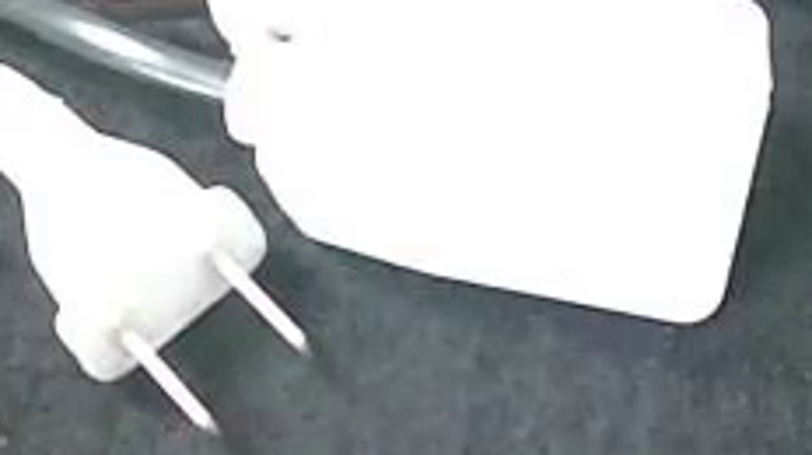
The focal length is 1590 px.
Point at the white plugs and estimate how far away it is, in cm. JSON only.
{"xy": [99, 232], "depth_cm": 17.3}
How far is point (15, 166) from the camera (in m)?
0.18
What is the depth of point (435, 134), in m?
0.16
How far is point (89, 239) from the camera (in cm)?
17.3
